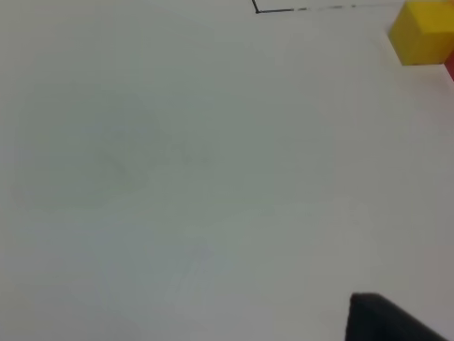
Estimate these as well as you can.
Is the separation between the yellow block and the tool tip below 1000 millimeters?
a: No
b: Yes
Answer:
b: Yes
